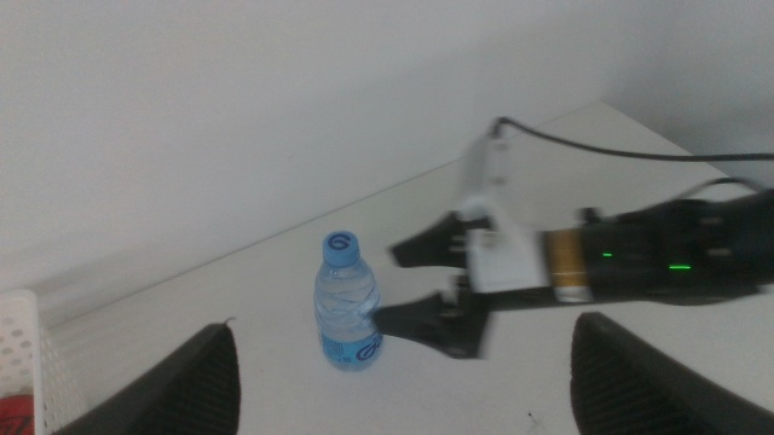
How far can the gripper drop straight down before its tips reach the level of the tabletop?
The tips are 39.7 cm up.
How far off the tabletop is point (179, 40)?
It's 27.7 cm up.
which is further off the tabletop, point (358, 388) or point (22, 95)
Point (22, 95) is higher.
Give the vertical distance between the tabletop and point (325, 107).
It's 16.0 cm up.
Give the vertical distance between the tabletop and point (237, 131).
It's 16.6 cm up.
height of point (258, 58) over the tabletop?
It's 23.9 cm up.
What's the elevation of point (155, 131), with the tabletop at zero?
Its height is 19.6 cm.
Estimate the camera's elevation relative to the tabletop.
It's 50.0 cm up.
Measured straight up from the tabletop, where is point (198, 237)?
Its height is 4.5 cm.
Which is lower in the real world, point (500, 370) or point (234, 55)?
It's point (500, 370).
